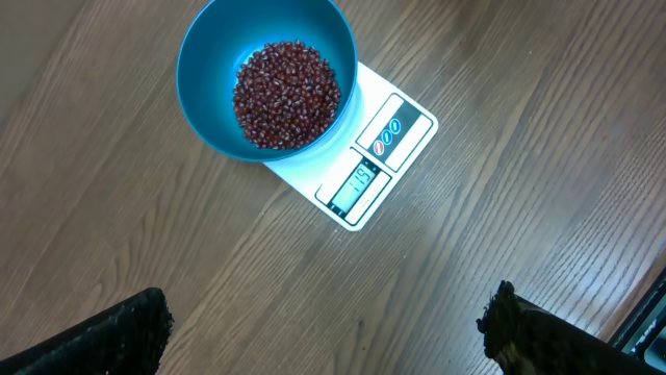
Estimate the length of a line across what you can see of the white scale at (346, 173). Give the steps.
Real size ≈ 15.1 cm
Opposite edges: (310, 200), (398, 88)
Apparent size = √((398 − 310)² + (200 − 88)²) = 142 px
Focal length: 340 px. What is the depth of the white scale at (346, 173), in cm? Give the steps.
Distance = focal length × real size / apparent size = 340 × 15.1 / 142 = 36.2 cm
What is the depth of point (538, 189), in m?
0.35
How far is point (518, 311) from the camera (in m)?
0.09
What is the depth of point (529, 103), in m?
0.36
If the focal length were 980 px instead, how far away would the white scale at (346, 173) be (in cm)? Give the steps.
Distance = focal length × real size / apparent size = 980 × 15.1 / 142 = 104.2 cm
